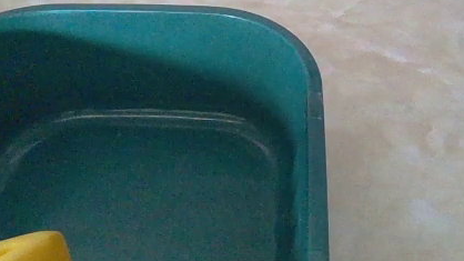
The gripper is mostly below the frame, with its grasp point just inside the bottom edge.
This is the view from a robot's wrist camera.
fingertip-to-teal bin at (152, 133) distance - 5.7 in
